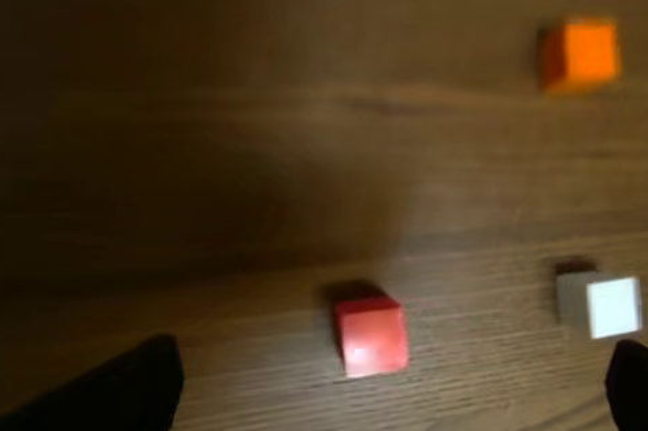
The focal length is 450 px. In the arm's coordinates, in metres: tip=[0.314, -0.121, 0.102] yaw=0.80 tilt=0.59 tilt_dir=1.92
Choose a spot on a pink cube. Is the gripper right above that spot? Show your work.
Pink cube: pixel (370, 334)
Spot straight below the gripper: (338, 291)
Error right in the picture ≈ 0.011 m
Error up in the picture ≈ -0.014 m
Picture right, in the arm's axes = (cos(yaw), sin(yaw)) = (cos(0.80), sin(0.80)) = (0.697, 0.717)
Picture up, in the arm's axes = (-sin(yaw), cos(yaw)) = (-0.717, 0.697)
Move = error right × picture right + error up × picture up = 0.011 × (0.697, 0.717) + (-0.014) × (-0.717, 0.697) = (0.018, -0.002) m
Target = tip + move = (0.314, -0.121) + (0.018, -0.002) = (0.332, -0.123) m
Length of the move = √(0.018² + (-0.002)²) = 0.018 m
Lined up (within 0.02 m)? 0.018 < 0.02, so yes
